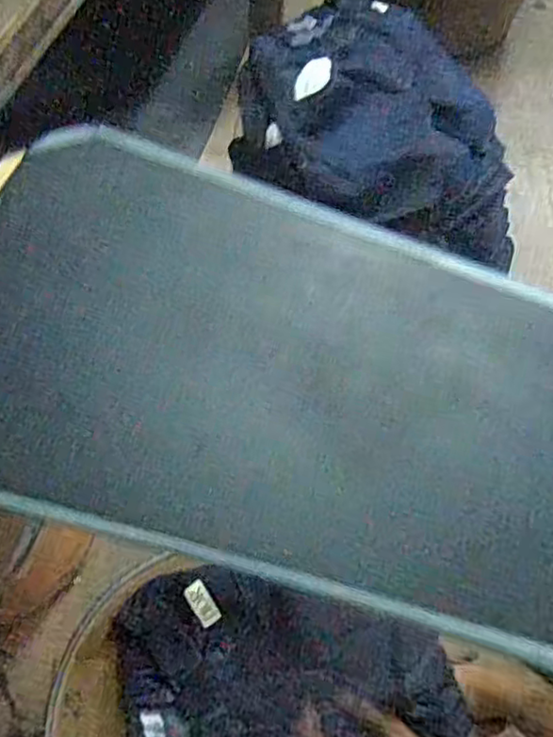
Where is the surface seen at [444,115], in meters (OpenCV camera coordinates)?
(0.247, -0.377, 0.959)

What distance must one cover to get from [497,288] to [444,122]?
2.123ft

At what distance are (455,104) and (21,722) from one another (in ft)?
3.894

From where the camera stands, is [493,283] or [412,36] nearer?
[493,283]

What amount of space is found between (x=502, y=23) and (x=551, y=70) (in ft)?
0.541

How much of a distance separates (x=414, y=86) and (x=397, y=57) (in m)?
0.049

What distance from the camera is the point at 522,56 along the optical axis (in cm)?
159.3

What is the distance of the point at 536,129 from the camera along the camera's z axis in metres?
1.504

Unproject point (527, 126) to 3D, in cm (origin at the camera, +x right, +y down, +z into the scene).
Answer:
(57.1, -55.9, 150.3)

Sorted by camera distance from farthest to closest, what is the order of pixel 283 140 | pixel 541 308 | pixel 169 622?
pixel 283 140
pixel 169 622
pixel 541 308

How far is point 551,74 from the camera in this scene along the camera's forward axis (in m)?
1.570

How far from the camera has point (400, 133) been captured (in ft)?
3.080

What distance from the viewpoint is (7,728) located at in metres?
1.083

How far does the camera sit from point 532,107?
153.1cm

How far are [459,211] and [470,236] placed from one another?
57mm

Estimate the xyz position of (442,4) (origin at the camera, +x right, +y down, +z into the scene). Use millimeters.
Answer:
(383, -847, 1473)

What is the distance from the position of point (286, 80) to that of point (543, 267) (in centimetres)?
80.3

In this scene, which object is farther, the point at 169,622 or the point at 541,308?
the point at 169,622

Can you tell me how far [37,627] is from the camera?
3.722 ft

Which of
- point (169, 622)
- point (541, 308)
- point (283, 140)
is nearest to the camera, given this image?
point (541, 308)

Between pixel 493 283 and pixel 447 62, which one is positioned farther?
pixel 447 62

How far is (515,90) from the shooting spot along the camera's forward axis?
153.5cm

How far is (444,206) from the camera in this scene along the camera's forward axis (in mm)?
1018
